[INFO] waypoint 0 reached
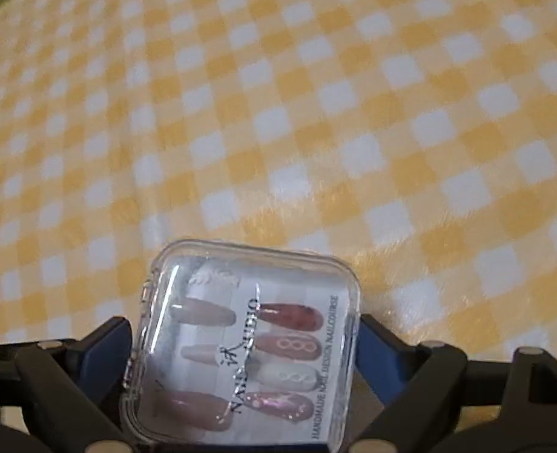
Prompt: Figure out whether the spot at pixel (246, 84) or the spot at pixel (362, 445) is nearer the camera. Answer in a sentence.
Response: When the spot at pixel (362, 445) and the spot at pixel (246, 84) are compared by distance to the camera, the closer is the spot at pixel (362, 445).

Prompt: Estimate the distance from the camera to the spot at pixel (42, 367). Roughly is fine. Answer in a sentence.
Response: Along the camera's viewing axis, the spot at pixel (42, 367) is 8 cm out.

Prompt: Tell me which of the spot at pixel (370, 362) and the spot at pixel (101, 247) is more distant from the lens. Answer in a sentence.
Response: Of the pair the spot at pixel (370, 362) and the spot at pixel (101, 247), the one farther out is the spot at pixel (101, 247).

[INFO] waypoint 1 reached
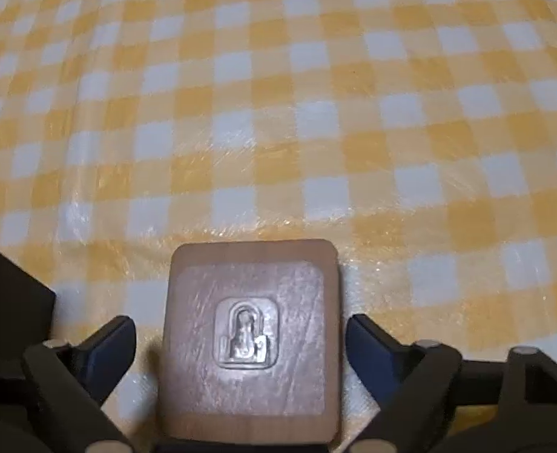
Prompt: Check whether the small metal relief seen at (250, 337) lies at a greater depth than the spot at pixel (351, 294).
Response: Nope

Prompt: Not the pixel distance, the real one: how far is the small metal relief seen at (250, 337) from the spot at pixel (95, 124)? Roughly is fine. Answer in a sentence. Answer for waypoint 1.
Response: A string stretched from the small metal relief seen at (250, 337) to the spot at pixel (95, 124) would measure 15 cm.

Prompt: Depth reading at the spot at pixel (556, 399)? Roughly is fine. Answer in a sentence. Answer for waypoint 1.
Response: The spot at pixel (556, 399) appears at a camera distance of 7 cm.

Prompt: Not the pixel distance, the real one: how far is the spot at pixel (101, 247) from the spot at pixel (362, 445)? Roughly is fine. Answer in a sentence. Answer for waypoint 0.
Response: The spot at pixel (362, 445) lies at a distance from the spot at pixel (101, 247) of about 22 cm.

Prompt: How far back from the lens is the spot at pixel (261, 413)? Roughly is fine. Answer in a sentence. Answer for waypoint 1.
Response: The range from the camera to the spot at pixel (261, 413) is 12 cm.

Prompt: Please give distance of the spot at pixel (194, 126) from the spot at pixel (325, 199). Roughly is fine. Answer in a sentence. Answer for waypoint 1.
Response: The spot at pixel (194, 126) and the spot at pixel (325, 199) sit about 7 cm from each other.

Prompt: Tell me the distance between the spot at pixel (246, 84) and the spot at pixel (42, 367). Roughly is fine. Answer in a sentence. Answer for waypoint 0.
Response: distance from the spot at pixel (246, 84) to the spot at pixel (42, 367) is roughly 22 cm

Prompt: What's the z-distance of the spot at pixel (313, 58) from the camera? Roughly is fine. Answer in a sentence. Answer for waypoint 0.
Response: The distance from the camera to the spot at pixel (313, 58) is 25 cm.

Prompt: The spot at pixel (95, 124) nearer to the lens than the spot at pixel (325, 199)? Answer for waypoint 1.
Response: Nope

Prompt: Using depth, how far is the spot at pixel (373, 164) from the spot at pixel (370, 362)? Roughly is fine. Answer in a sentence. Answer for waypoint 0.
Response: The distance from the spot at pixel (373, 164) to the spot at pixel (370, 362) is 12 cm.

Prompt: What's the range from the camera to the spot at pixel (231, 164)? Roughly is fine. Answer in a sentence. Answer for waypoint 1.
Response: Relative to the camera, the spot at pixel (231, 164) sits at a depth of 20 cm.

